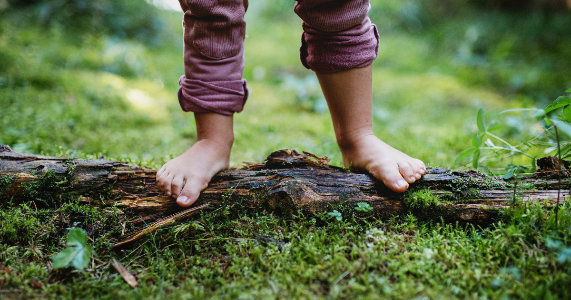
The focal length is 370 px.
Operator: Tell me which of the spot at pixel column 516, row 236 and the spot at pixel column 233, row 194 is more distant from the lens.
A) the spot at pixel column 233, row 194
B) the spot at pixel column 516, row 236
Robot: A
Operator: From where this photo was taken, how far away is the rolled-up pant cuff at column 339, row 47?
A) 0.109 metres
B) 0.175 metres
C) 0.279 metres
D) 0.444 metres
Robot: D
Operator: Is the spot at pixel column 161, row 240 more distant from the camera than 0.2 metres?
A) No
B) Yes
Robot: B
